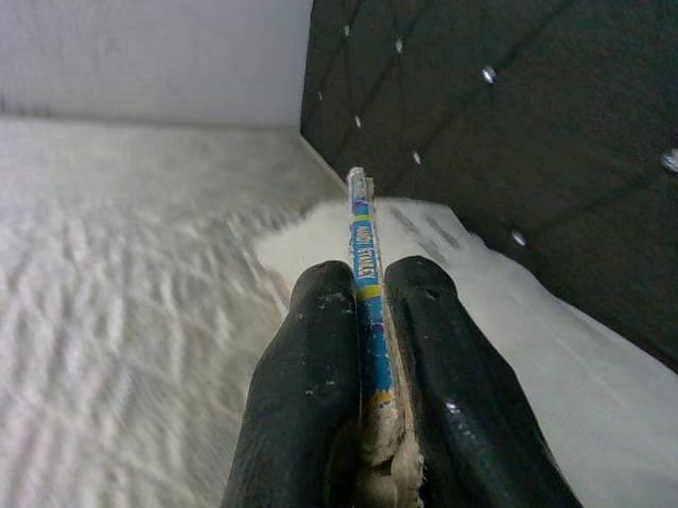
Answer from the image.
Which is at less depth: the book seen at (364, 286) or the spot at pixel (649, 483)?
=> the book seen at (364, 286)
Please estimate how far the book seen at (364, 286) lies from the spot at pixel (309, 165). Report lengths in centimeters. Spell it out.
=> one hundred seven centimetres
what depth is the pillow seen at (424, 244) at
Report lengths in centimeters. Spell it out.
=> fifty-two centimetres
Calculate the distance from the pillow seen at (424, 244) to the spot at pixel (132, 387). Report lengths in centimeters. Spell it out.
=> thirty-eight centimetres
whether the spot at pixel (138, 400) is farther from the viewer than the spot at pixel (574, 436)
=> yes
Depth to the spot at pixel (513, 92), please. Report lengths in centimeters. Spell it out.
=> fifty-eight centimetres
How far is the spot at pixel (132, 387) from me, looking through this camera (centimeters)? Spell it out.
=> forty-nine centimetres
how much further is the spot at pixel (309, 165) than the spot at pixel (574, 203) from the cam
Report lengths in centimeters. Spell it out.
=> sixty-four centimetres
